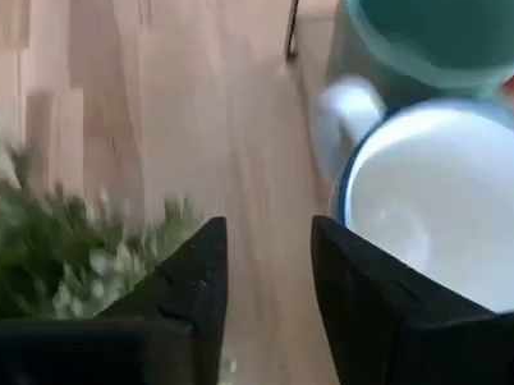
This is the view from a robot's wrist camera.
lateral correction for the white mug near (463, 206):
right
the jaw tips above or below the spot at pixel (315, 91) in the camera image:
below
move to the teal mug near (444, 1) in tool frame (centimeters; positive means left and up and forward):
-10.4, 5.9, 14.5
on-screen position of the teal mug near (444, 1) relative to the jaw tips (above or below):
above
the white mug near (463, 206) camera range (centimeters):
14.2
